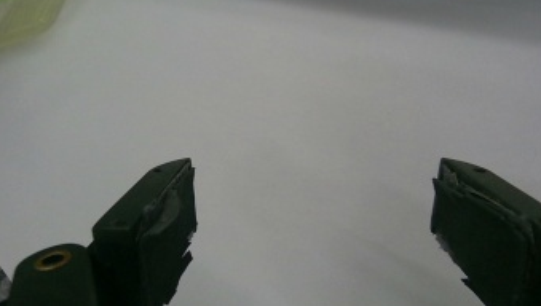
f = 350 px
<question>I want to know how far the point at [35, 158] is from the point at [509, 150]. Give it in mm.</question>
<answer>approx 298 mm</answer>
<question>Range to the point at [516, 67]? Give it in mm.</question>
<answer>Estimated at 166 mm.</answer>
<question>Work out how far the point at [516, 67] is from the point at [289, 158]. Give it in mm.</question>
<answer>Around 122 mm, point to point.</answer>
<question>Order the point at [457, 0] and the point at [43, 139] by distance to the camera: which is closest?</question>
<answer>The nearer one is the point at [457, 0].</answer>
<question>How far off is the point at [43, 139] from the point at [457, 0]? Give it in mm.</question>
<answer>Roughly 298 mm in a straight line.</answer>
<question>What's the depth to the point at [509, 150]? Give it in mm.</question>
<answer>Somewhere near 148 mm.</answer>
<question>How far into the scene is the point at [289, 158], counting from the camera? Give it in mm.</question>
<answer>Depth: 186 mm.</answer>
